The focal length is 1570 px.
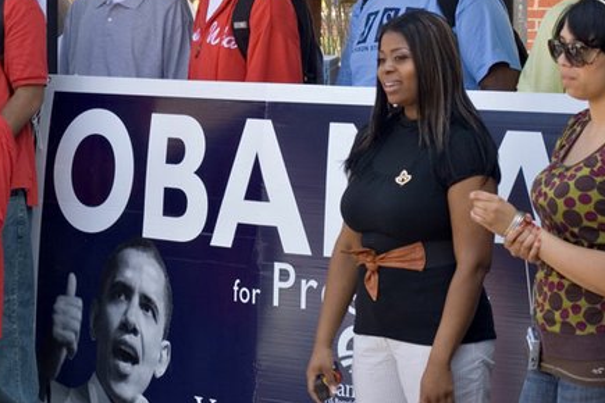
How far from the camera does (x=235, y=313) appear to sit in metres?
6.02

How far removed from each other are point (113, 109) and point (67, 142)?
280mm

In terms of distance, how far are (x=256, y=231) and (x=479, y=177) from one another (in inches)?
62.8

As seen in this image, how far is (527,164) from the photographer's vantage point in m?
5.39

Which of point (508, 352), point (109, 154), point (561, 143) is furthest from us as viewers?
point (109, 154)

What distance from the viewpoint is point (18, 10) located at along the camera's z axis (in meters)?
6.27

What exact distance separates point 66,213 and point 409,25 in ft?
7.80

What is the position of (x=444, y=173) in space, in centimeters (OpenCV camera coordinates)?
(41, -8, 452)

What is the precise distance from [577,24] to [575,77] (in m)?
0.14

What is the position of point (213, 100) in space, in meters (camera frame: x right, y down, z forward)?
(-0.35, -0.39, 6.10)

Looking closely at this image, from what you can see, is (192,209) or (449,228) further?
(192,209)

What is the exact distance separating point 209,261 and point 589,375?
90.4 inches

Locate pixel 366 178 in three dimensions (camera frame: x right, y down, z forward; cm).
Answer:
(19, -7, 467)

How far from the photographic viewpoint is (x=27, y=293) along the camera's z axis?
641cm

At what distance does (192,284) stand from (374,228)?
1.67 meters

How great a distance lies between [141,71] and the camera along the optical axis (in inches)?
275

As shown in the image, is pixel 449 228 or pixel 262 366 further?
pixel 262 366

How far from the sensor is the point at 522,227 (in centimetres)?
414

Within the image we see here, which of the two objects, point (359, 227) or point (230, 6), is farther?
point (230, 6)

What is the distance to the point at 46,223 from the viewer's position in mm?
6607

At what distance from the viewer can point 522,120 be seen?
5.41 metres

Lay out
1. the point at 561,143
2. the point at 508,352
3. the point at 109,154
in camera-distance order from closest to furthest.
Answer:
1. the point at 561,143
2. the point at 508,352
3. the point at 109,154

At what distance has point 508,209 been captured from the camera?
13.6 ft
